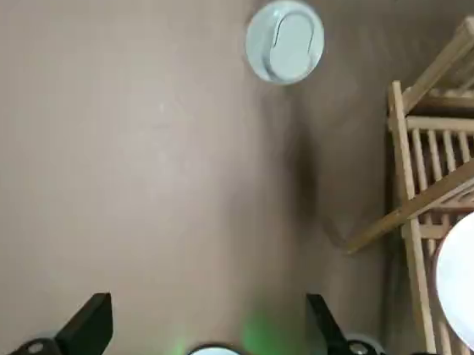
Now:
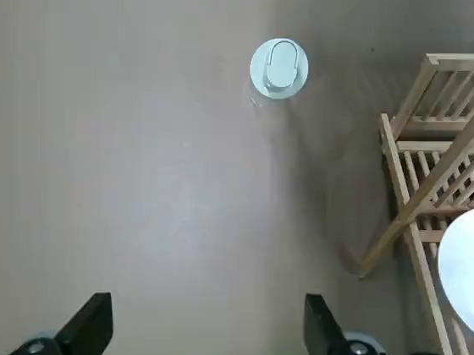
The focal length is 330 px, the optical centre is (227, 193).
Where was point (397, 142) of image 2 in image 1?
[407, 118]
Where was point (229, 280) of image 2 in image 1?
[209, 252]
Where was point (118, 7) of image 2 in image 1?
out of view
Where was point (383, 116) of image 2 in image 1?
[396, 85]
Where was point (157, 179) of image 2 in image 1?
[127, 146]
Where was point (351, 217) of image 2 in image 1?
[344, 194]
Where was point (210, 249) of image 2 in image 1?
[189, 222]
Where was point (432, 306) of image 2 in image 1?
[423, 306]
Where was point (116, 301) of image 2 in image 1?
[88, 271]
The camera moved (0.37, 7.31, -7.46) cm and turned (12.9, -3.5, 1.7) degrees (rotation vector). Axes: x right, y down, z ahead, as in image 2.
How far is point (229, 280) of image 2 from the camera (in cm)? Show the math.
In image 1: (209, 252)
Lens distortion: small
With the camera's turn undone = (209, 252) rotated by (-12.9, 3.5, -1.7) degrees = (232, 333)
Parallax in y = 333 - 280 = 53 px
Pixels from centre = 333 - 193 = 140 px
Depth = (focal length × move down - pixels from centre × move ahead) / parallax = (330 × 7.31 - 140 × (-7.46)) / 53 = (2412.3 - (-1044.4)) / 53 = 3456.7 / 53 = 65.2 cm
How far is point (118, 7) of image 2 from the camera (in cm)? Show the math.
In image 1: out of view, so can't triangulate
Estimated depth ≈ 53.7 cm
